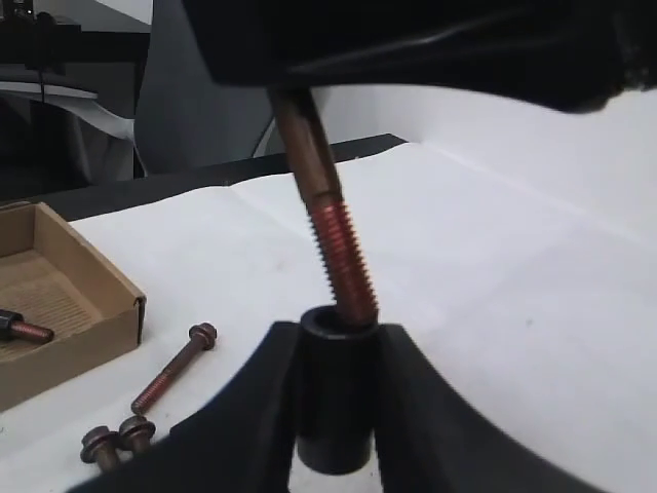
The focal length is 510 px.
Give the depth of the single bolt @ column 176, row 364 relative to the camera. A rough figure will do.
32 cm
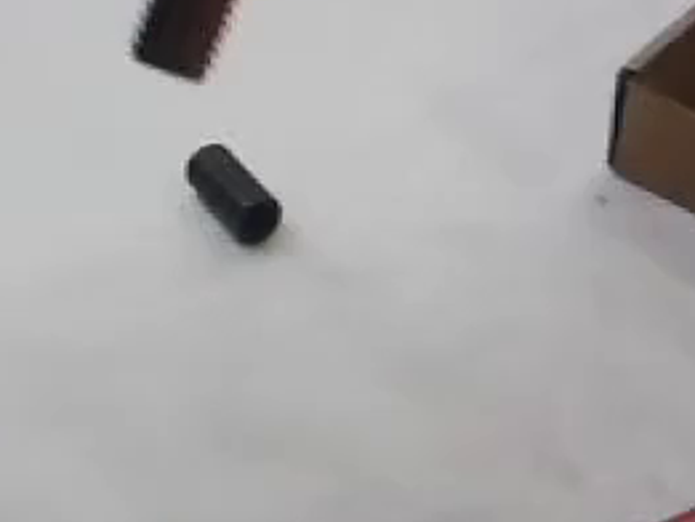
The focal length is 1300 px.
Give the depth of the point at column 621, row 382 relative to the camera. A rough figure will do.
38 cm
